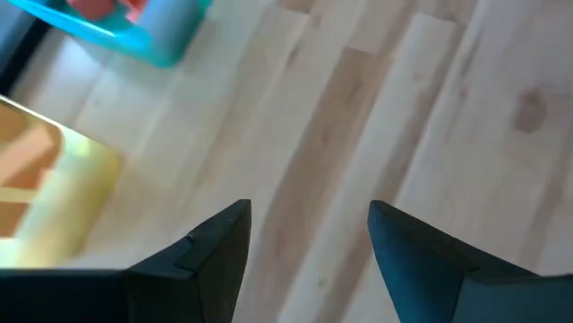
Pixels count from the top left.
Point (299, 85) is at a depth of 25 cm.
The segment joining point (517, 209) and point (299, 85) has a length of 19 cm.
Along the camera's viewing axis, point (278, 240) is 23 cm out.
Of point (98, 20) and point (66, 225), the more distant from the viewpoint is point (98, 20).
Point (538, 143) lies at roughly 21 cm from the camera.
